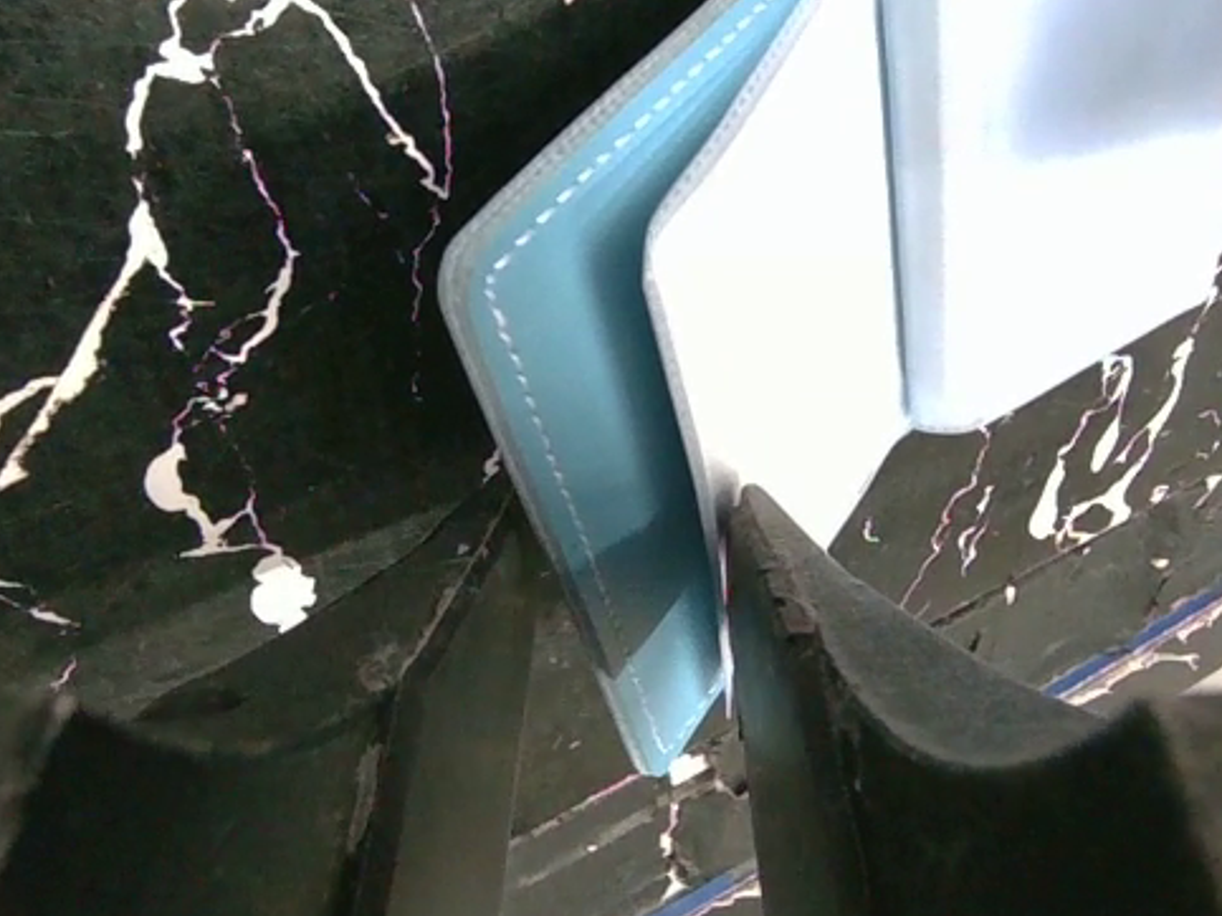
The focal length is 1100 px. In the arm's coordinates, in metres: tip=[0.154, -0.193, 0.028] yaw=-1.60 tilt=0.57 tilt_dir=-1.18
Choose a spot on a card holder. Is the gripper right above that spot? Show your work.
Card holder: at (770, 277)
Spot straight below the gripper: (626, 492)
Gap right in the picture ≈ 0.014 m
Gap up in the picture ≈ 0.034 m
Picture right, in the arm's axes = (cos(yaw), sin(yaw)) = (cos(-1.60), sin(-1.60)) = (-0.029, -1.000)
Picture up, in the arm's axes = (-sin(yaw), cos(yaw)) = (1.000, -0.029)
Move = gap right × picture right + gap up × picture up = 0.014 × (-0.029, -1.000) + 0.034 × (1.000, -0.029) = (0.034, -0.015) m
Goal = tip + move = (0.154, -0.193) + (0.034, -0.015) = (0.188, -0.208) m
Length of the move = √(0.034² + (-0.015)²) = 0.037 m
Lined up (within 0.02 m)? 0.037 ≥ 0.02, so no
